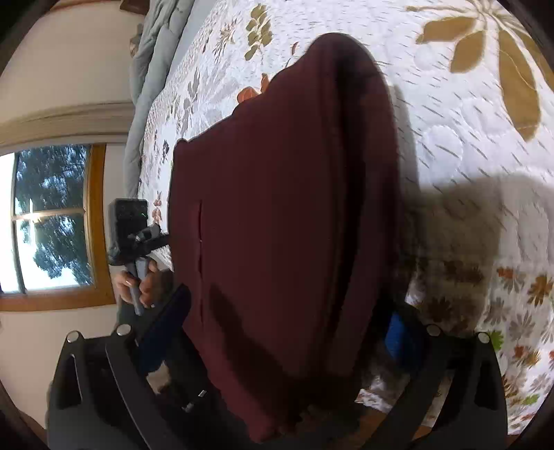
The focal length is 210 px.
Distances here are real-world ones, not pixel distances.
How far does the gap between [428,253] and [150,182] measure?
3.020 feet

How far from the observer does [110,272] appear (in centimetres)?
133.1

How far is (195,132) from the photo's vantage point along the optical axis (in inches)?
12.83

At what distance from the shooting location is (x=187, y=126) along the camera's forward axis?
0.381 meters

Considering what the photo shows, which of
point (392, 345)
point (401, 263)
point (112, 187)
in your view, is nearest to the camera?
point (392, 345)

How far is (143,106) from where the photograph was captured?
755 mm

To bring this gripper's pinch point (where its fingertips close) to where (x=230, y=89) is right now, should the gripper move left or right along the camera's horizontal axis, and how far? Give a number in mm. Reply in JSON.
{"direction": "left", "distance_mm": 57}

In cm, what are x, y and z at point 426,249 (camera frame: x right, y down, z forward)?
(6.7, 0.8, 7.9)

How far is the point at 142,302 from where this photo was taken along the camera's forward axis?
9.09 inches

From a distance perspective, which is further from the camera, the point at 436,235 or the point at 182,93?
the point at 182,93

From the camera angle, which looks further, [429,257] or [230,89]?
[230,89]

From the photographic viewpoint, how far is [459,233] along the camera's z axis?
6.5cm

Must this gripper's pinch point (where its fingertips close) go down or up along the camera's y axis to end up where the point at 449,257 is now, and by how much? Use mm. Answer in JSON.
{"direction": "up", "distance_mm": 25}

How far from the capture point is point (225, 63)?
0.725 ft

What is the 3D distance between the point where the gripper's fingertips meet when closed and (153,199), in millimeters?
745

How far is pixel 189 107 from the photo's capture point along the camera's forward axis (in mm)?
377

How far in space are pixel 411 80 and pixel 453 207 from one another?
6.2cm

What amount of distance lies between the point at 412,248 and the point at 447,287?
26mm

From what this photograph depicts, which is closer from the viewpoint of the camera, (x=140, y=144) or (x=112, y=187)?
(x=140, y=144)

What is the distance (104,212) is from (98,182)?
0.260 meters

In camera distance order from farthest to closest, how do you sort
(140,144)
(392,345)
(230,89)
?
(140,144) > (230,89) > (392,345)

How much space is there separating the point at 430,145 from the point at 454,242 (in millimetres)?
43

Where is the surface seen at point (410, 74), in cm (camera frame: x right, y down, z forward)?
(6.3, -7.5, 6.6)

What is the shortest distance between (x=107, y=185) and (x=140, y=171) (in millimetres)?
764

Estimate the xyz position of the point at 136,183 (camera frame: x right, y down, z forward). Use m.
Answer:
(-0.811, -0.277, 1.010)

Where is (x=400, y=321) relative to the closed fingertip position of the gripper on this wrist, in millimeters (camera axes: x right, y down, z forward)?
(47, -2, -61)

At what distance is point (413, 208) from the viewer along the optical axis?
0.082 metres
